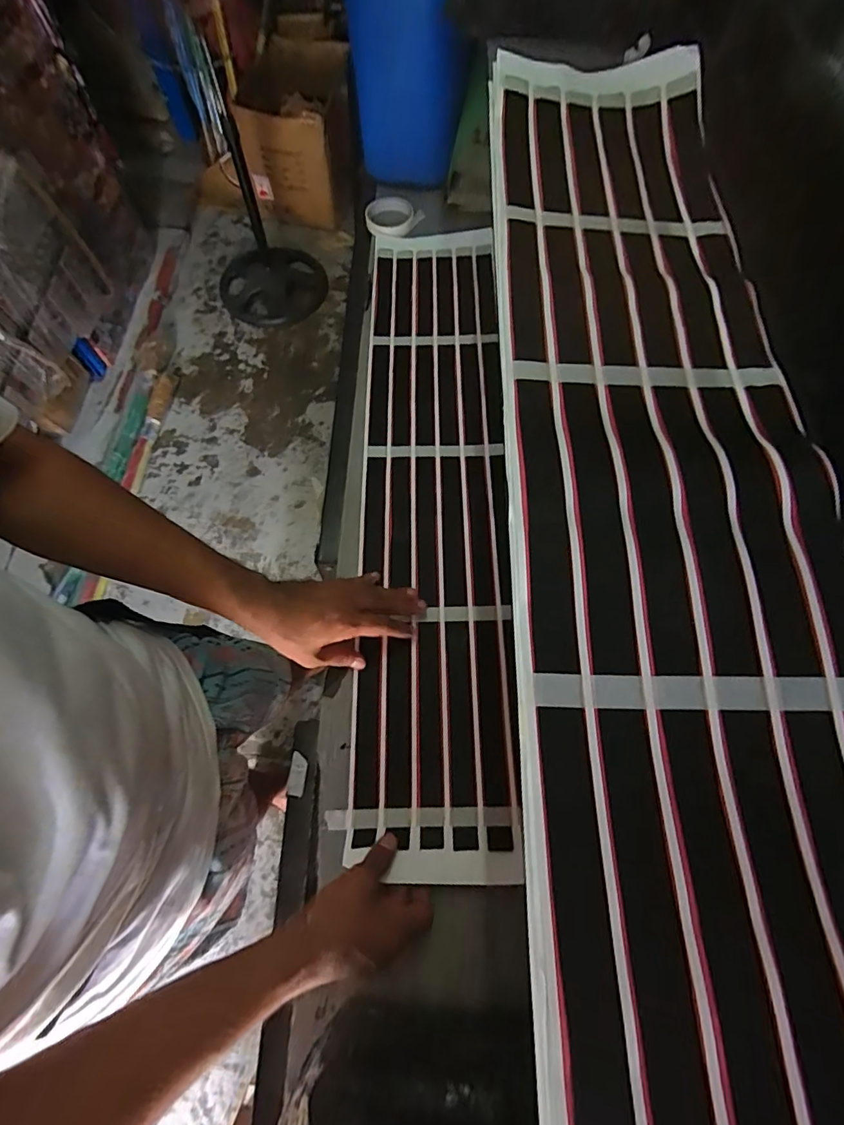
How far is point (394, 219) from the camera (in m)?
0.909
